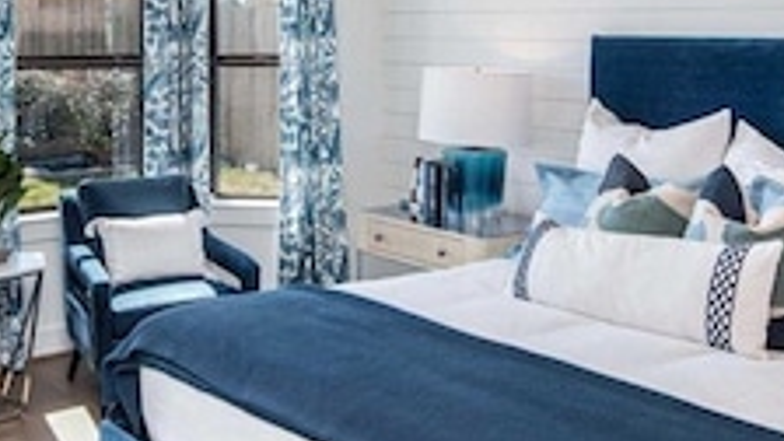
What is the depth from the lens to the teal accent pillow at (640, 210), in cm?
316.6
